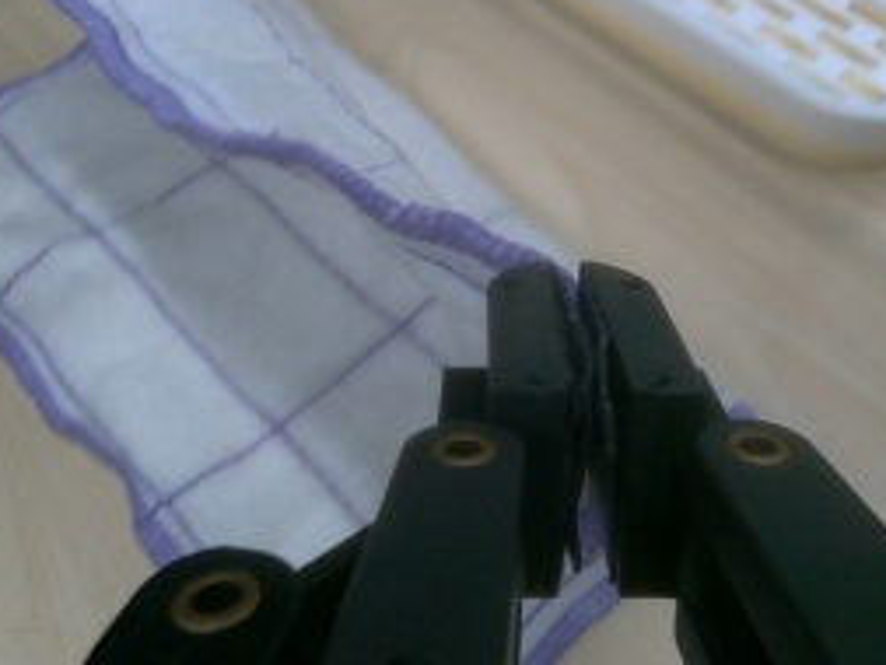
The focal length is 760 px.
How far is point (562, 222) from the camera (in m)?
0.235
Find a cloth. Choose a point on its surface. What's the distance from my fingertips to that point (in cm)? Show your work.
Where the fingertips would meet: at (551, 332), depth ≈ 11.2 cm
Cloth: at (211, 236), depth ≈ 23.9 cm
Forward = object depth - fingertip depth = 23.9 - 11.2 = 12.7 cm
Right of the fingertips ≈ -9.7 cm
Down from the fingertips ≈ -2.1 cm
Straight-line distance = √(forward² + right² + down²) = √(12.7² + (-9.7)² + (-2.1)²) = 16.1 cm
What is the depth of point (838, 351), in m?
0.209
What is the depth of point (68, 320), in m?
0.232
